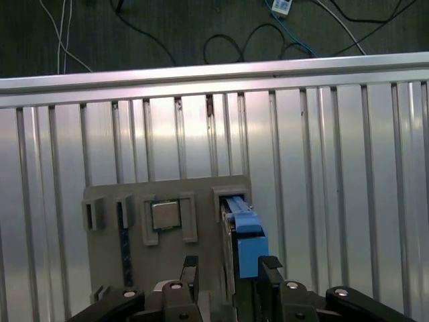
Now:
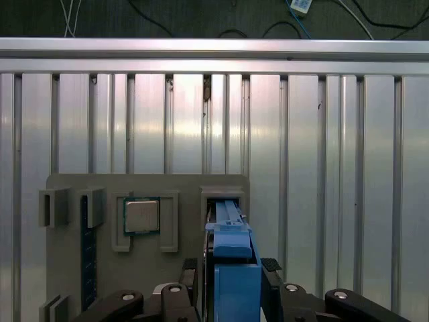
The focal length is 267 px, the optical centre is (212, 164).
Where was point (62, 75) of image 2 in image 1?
[88, 104]
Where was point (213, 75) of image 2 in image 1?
[214, 95]
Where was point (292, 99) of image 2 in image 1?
[280, 109]
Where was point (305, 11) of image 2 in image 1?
[286, 12]
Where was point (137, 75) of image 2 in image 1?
[151, 99]
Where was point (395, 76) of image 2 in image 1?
[361, 84]
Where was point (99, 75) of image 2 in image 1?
[119, 102]
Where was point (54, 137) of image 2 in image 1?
[85, 156]
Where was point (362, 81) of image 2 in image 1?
[336, 90]
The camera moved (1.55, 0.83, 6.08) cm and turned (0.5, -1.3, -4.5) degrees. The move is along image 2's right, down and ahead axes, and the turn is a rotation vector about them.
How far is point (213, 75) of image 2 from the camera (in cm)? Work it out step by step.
Same point in image 1: (214, 95)
Lens distortion: small
Corrected for the turn = (214, 95) rotated by (-0.5, 1.3, 4.5) degrees = (225, 98)
Shift in y = 98 - 75 = 23 px
Pixels from centre = 98 - 164 = -66 px
Depth = (focal length * move down - pixels from centre * move ahead) / shift = (267 * 0.83 - (-66) * 6.08) / 23 = (221.61 - (-401.28)) / 23 = 622.89 / 23 = 27.1 cm
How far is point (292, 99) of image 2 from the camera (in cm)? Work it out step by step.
Same point in image 1: (280, 109)
Lens distortion: small
Corrected for the turn = (280, 109) rotated by (-0.5, 1.3, 4.5) degrees = (290, 117)
Shift in y = 117 - 99 = 18 px
Pixels from centre = 117 - 164 = -47 px
Depth = (focal length * move down - pixels from centre * move ahead) / shift = (267 * 0.83 - (-47) * 6.08) / 18 = (221.61 - (-285.76)) / 18 = 507.37 / 18 = 28.2 cm
